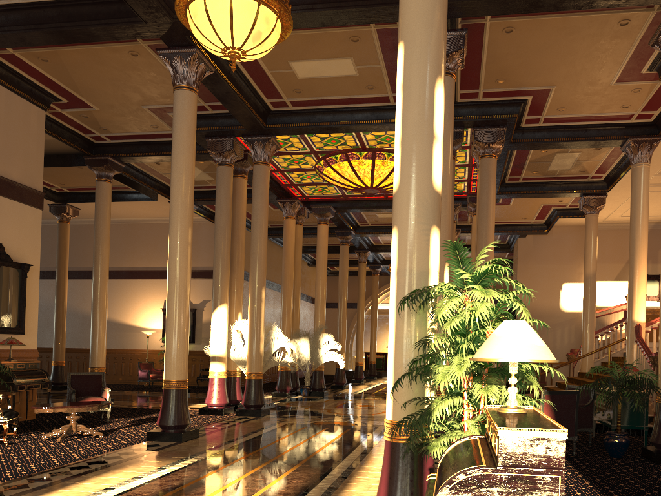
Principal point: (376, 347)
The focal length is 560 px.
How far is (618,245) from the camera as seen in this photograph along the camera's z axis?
20.9m

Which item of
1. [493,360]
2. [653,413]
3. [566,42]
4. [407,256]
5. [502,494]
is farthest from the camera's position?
[653,413]

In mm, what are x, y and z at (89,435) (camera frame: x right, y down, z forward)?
(-4487, 1382, 8864)

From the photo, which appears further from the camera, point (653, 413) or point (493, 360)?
point (653, 413)

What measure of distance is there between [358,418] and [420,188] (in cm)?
824

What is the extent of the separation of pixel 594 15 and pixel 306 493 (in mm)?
7543

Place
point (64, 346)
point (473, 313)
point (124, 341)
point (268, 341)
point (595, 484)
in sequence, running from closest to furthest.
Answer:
1. point (473, 313)
2. point (595, 484)
3. point (268, 341)
4. point (64, 346)
5. point (124, 341)

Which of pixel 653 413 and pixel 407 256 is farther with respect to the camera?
pixel 653 413

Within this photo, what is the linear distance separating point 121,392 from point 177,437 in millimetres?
10090

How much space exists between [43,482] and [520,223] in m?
18.1

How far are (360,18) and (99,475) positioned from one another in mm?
6603

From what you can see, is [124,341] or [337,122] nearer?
[337,122]

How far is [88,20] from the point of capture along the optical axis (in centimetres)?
787

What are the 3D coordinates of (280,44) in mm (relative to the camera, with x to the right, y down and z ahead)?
(-1547, -4769, 8815)

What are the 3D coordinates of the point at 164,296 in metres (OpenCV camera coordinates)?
(-7.94, -1.93, 21.17)

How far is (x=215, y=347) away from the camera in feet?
39.4

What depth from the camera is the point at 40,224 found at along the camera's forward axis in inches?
423

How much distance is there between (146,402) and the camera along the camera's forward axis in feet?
47.0

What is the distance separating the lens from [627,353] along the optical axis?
38.3 feet

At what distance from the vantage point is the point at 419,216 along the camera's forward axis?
3891 millimetres

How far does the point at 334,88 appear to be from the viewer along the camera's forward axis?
10281 millimetres

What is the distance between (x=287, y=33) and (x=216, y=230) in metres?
6.51

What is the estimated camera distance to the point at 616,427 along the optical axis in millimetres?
7847
